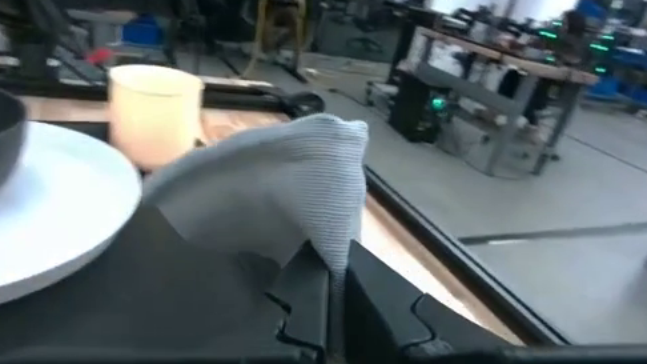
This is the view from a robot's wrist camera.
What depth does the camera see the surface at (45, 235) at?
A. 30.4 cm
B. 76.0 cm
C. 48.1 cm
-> A
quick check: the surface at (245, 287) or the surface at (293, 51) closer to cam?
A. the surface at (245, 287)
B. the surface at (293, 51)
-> A
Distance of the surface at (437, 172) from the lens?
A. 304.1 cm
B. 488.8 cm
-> A
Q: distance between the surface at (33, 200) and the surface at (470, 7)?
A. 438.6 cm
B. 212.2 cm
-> A
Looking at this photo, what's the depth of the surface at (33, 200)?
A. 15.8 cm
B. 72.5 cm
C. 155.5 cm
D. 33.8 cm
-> D
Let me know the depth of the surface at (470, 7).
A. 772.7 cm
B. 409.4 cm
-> B
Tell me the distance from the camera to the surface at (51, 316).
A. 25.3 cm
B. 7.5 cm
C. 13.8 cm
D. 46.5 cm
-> A
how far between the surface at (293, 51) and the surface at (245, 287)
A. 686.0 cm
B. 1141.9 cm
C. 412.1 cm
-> C
